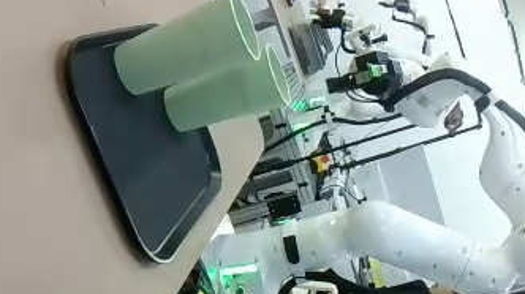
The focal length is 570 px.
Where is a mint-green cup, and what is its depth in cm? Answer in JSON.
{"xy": [212, 38], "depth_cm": 60.3}
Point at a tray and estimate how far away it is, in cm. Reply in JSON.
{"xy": [160, 171], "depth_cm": 70.1}
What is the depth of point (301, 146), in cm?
272.6
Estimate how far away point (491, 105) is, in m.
1.050
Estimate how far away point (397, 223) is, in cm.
102.9
